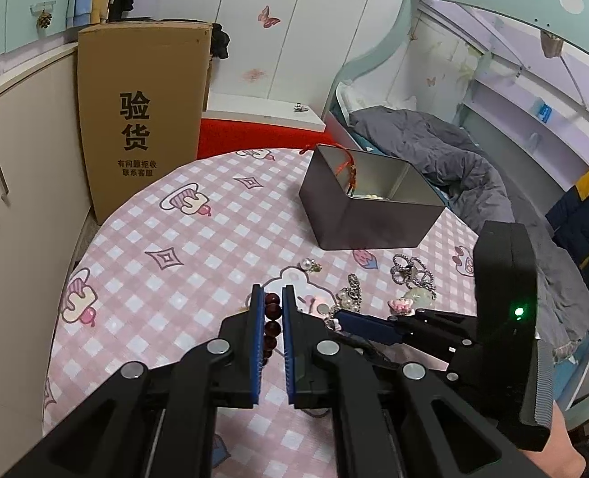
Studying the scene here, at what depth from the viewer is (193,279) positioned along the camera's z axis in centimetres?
21.1

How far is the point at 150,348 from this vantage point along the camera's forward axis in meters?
0.160

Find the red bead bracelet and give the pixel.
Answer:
(271,321)

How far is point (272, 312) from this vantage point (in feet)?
0.395

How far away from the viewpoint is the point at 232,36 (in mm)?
1167

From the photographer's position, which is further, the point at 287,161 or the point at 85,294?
the point at 287,161

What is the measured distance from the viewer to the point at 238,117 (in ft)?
4.100

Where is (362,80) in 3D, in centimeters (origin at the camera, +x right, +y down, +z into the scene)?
(44.8, -98.3, 151.6)

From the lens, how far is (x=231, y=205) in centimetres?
28.4

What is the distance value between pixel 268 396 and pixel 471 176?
1224 mm

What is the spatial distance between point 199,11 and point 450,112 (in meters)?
1.930

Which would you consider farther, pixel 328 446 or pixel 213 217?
pixel 213 217

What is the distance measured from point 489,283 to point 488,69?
240.9 cm

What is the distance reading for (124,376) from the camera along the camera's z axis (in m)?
0.059

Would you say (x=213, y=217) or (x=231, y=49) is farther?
(x=231, y=49)

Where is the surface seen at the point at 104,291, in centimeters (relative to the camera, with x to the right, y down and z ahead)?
(-14.4, 4.2, 17.4)

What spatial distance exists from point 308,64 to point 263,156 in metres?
1.366

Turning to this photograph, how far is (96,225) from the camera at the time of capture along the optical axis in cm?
99.6
